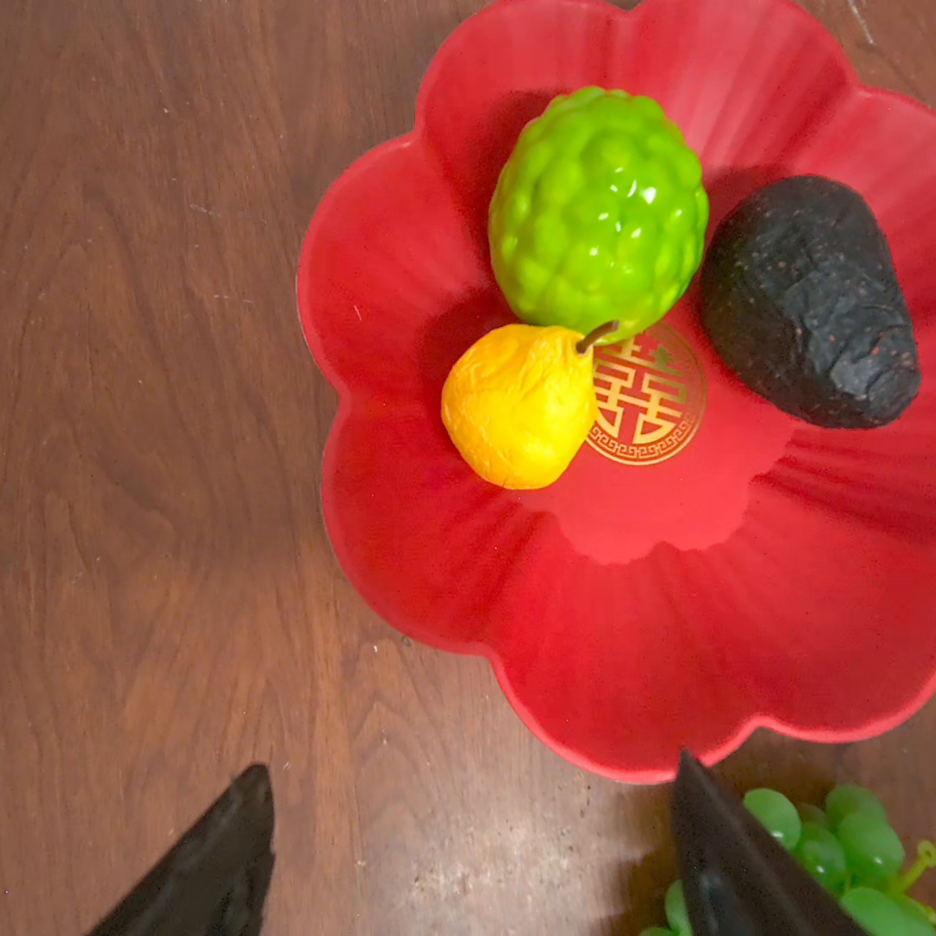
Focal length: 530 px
**For an arm entering from the right edge of the camera's view, which of the avocado or the yellow lemon is first in line?**
The avocado

**Which way, left or right in the camera view, would the yellow lemon need to slide to close the horizontal gap with the avocado?**
Right

